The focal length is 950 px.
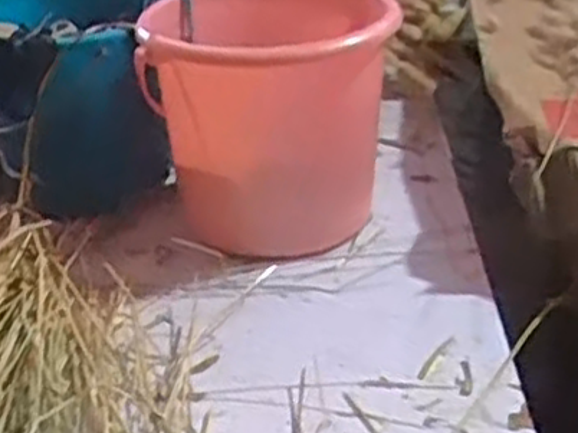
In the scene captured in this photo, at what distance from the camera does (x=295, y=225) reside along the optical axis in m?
0.849

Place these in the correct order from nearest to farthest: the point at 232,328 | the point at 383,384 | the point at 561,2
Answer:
the point at 383,384
the point at 232,328
the point at 561,2

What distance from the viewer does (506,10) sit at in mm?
1061

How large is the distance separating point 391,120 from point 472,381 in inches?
18.24

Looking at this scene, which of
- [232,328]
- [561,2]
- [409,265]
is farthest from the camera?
[561,2]

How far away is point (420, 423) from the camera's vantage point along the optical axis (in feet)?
2.078

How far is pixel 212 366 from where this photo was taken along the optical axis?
27.28 inches

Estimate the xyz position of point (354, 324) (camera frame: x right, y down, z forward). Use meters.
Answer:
(0.051, 0.084, 0.739)

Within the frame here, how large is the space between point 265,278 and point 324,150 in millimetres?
116

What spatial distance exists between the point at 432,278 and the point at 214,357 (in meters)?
0.200

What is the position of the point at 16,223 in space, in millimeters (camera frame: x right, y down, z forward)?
(-225, 6, 775)

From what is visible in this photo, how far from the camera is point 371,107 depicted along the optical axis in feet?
2.585

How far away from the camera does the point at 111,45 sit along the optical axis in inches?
31.78

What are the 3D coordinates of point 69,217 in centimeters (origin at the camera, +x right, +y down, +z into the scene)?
(-20.6, 0.1, 88.3)

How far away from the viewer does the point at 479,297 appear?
75.5 cm

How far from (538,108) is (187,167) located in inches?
12.15

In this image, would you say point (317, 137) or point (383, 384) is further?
point (317, 137)

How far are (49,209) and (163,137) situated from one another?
13.5cm

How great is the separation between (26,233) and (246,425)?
0.242 m

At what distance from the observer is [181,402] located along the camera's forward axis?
663 millimetres

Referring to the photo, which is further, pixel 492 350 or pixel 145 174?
pixel 145 174

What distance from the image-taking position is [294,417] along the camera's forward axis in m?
0.636

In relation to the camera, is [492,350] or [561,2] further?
[561,2]
